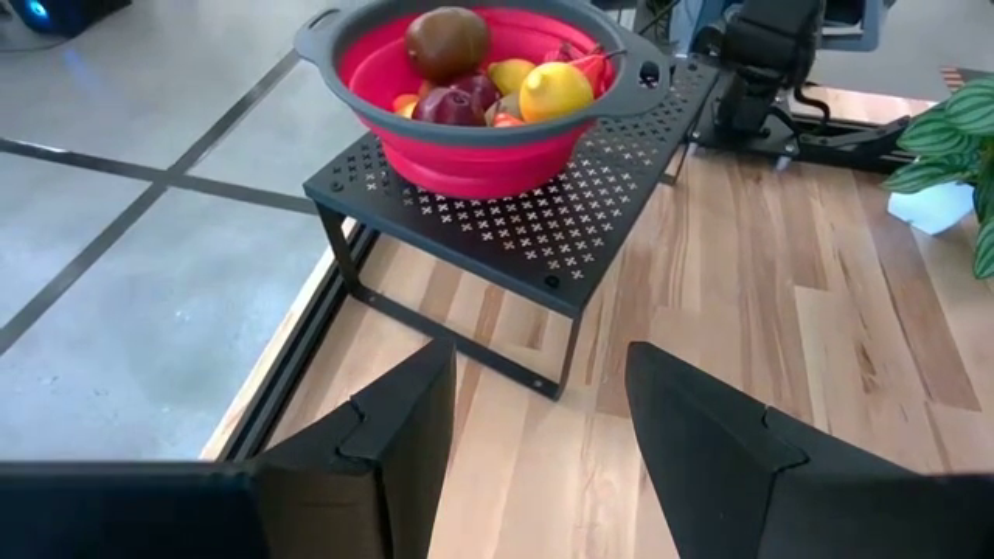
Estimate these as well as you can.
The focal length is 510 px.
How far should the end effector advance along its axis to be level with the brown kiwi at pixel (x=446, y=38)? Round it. Around 0.29 m.
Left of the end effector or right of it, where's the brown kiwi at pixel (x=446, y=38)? Left.
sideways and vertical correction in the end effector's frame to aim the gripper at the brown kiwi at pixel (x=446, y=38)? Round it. Left by 0.05 m, up by 0.10 m.
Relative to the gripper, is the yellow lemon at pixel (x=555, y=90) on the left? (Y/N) N.
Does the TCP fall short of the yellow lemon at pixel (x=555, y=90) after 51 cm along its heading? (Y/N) N.
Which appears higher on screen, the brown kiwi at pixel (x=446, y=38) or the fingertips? The brown kiwi at pixel (x=446, y=38).
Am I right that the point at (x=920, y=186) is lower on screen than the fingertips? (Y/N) N.
